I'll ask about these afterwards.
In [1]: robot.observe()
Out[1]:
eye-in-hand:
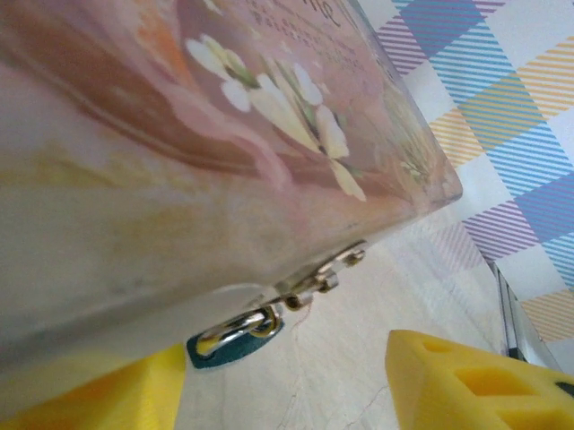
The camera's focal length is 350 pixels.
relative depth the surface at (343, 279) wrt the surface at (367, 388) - 0.031 metres
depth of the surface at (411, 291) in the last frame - 0.282 metres
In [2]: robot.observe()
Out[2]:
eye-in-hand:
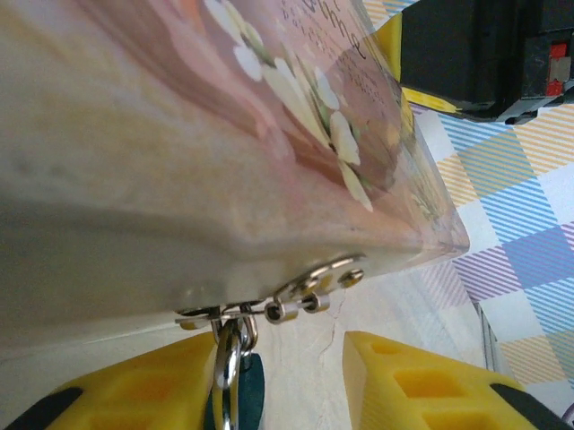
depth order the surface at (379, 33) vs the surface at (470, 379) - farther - the surface at (379, 33)
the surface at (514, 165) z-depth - 0.569 metres
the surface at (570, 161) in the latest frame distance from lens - 0.535 metres
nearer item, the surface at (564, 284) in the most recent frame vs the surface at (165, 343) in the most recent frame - the surface at (165, 343) in the most recent frame
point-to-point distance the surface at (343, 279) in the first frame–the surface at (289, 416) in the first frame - 0.093 metres
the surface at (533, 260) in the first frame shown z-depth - 0.582 metres
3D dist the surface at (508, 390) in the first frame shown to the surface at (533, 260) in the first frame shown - 0.640 metres
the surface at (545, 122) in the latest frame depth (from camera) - 0.537 metres
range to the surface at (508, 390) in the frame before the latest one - 0.066 metres
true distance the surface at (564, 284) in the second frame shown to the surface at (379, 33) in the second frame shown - 0.609 metres
